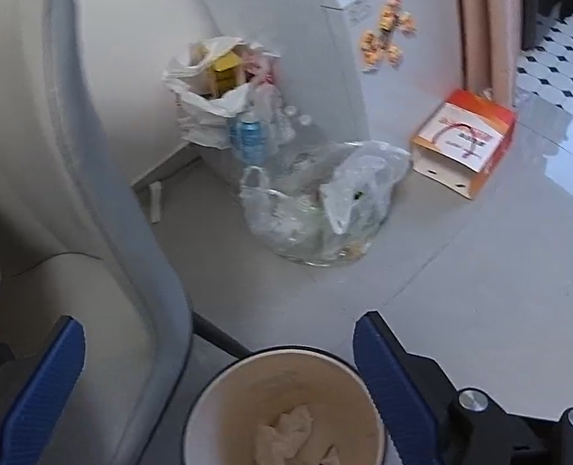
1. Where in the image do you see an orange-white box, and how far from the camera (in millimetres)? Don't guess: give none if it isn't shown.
(x=461, y=140), 1005mm
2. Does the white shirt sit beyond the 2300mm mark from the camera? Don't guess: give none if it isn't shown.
none
